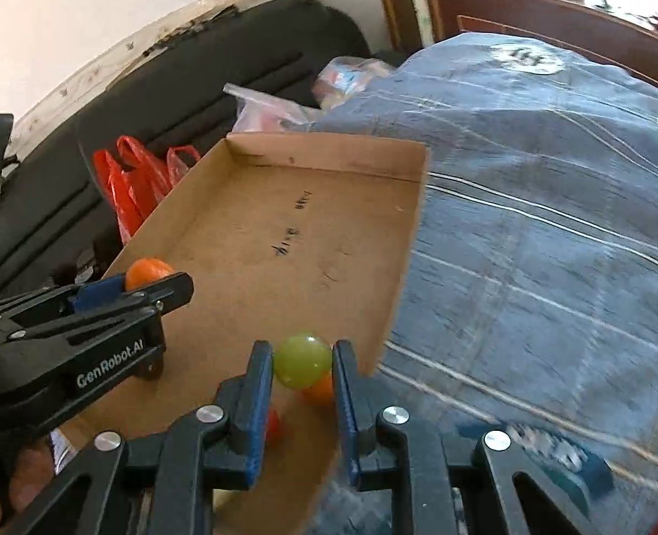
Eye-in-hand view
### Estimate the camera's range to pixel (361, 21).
It's roughly 1.157 metres from the lens.

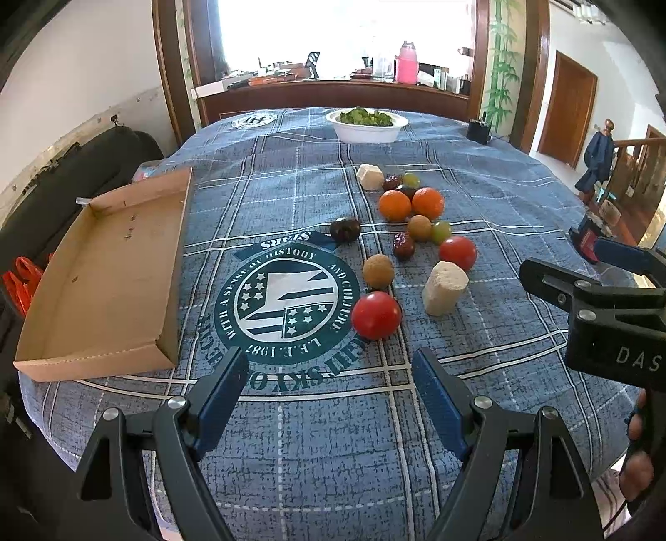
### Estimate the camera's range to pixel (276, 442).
It's roughly 0.124 metres from the lens.

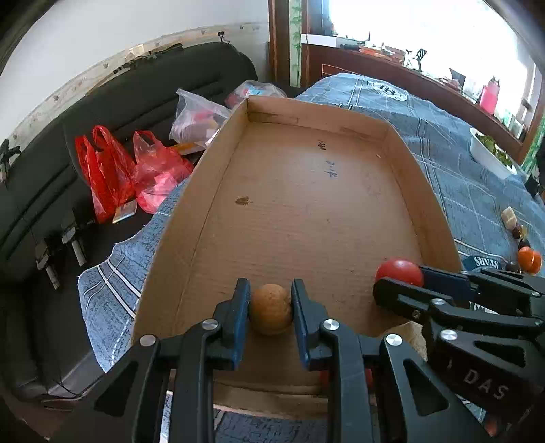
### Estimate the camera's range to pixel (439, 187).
It's roughly 0.208 metres from the lens.

